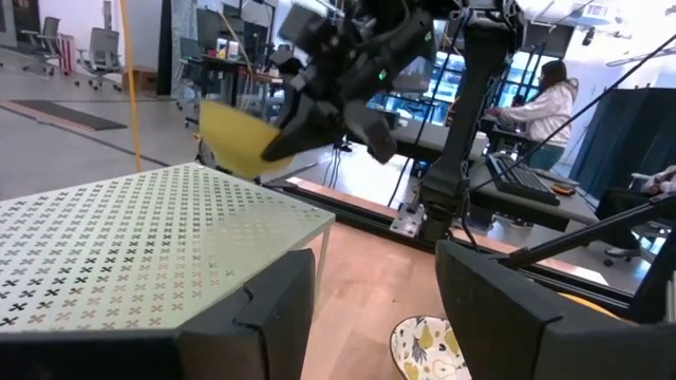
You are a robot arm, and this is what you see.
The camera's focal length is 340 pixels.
> ok so pixel (226, 137) and pixel (172, 119), which one is further away from the camera in this shot
pixel (172, 119)
> Range to pixel (581, 59) in metres? Digits only.
4.48
> Pixel (36, 125) vs pixel (540, 29), which is nearer the lens?
pixel (36, 125)
